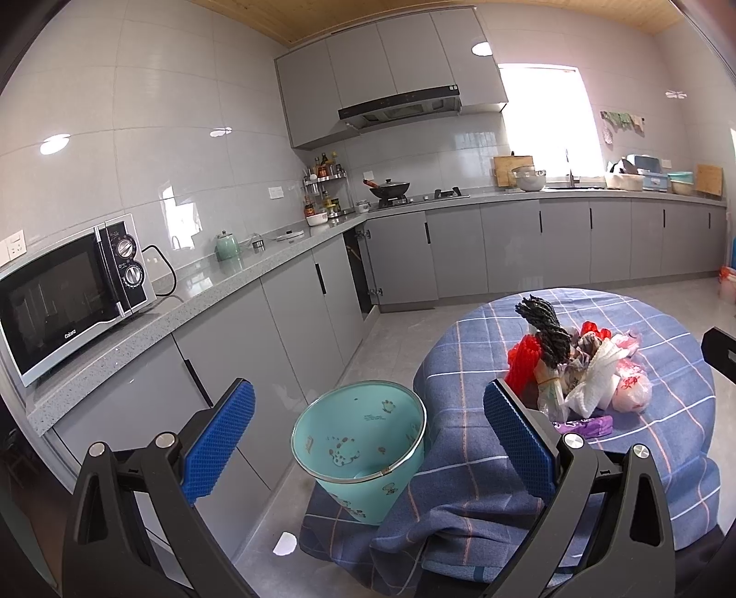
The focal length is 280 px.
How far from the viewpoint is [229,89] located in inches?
52.03

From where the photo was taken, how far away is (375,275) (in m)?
2.097

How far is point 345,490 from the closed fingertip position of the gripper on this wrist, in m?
0.286

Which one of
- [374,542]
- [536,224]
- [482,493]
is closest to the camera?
[482,493]

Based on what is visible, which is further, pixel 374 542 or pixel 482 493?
pixel 374 542

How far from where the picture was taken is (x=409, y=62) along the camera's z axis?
1563 millimetres

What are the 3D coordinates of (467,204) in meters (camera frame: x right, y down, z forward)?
(0.651, -0.646, 1.728)

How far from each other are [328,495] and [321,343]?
2.648 ft

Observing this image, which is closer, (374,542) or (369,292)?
(374,542)

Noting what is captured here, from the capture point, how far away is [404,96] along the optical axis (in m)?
1.599

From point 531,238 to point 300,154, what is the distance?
199.6 cm

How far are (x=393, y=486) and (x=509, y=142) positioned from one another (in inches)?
99.31

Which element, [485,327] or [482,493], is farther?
[485,327]

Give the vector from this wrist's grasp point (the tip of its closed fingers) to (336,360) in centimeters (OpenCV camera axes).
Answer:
(-16.2, 25.6, 124.6)

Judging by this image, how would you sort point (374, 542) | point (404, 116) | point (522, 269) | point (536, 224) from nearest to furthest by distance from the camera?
point (374, 542) < point (536, 224) < point (522, 269) < point (404, 116)

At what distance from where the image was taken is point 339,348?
142.7 cm

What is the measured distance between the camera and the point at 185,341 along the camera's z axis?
1.911ft

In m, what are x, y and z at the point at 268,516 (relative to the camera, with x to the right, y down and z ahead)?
(-0.343, 0.737, 0.722)

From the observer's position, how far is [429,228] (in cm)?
186.2

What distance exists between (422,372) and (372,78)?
2188 mm

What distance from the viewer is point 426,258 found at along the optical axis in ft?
6.401

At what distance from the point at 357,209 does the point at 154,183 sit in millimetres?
1529

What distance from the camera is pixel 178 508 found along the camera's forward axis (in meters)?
0.040

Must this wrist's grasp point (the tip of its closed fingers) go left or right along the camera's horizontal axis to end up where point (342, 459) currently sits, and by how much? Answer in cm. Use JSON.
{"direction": "left", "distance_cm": 5.4}

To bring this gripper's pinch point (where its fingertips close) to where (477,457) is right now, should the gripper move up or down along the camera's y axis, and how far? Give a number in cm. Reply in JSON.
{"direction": "down", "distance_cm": 15.1}

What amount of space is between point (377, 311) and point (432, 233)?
71.6 centimetres

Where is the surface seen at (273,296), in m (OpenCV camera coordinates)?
(-0.332, -0.021, 0.945)
